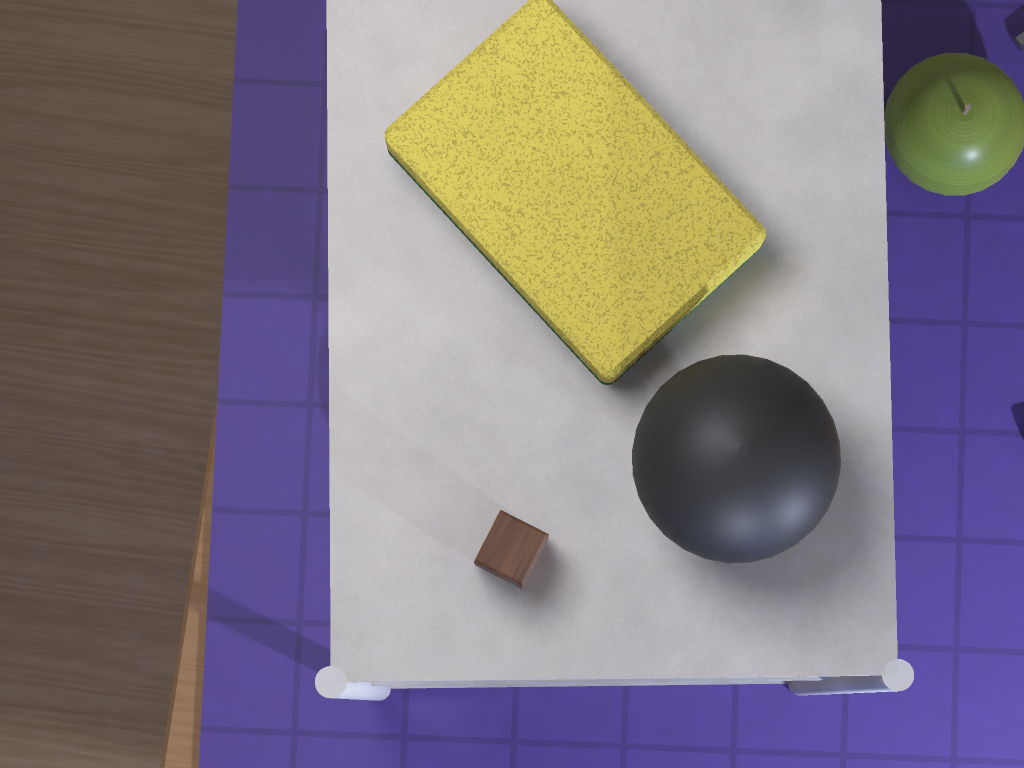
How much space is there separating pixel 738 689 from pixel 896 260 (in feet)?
0.671

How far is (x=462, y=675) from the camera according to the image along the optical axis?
3.349ft

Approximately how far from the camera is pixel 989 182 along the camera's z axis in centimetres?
136.1

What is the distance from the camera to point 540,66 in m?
1.014

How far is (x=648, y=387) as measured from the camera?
103.1 cm

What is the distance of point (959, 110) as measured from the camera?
1.342 meters

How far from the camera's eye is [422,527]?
102.6 centimetres

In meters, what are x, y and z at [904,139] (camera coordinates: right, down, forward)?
(0.171, -0.106, 1.353)

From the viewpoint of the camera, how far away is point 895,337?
1390mm

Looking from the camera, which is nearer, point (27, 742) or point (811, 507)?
point (811, 507)

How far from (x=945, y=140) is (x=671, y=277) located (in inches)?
14.53

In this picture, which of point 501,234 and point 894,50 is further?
point 894,50

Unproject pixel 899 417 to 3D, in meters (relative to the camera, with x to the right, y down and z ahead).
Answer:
(0.173, 0.015, 1.386)

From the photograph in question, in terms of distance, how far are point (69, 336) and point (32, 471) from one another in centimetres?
9.5

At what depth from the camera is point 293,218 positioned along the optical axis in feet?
4.580

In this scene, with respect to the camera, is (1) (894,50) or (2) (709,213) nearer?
(2) (709,213)

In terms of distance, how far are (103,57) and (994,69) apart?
917mm
